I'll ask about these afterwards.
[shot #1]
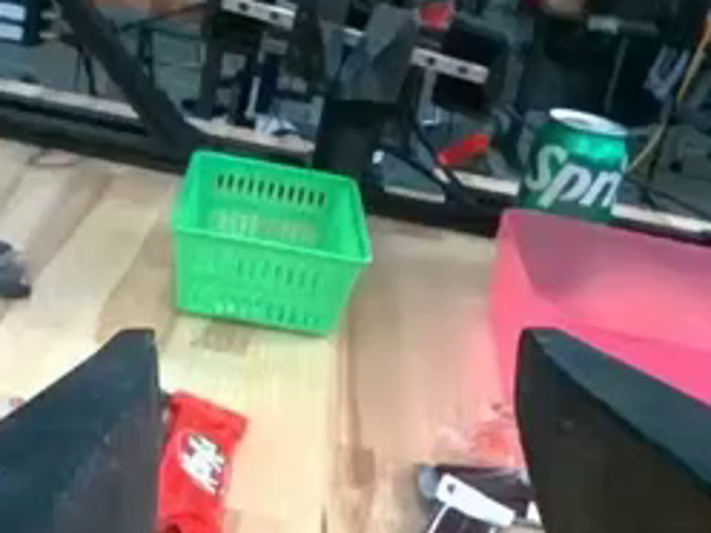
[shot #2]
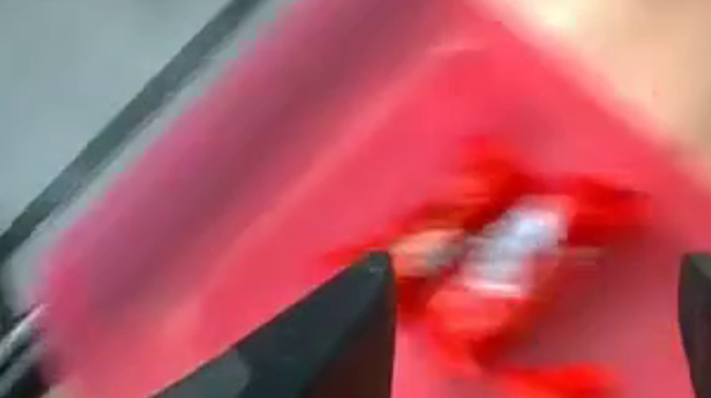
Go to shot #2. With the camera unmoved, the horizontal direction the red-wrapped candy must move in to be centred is left.
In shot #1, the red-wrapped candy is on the left.
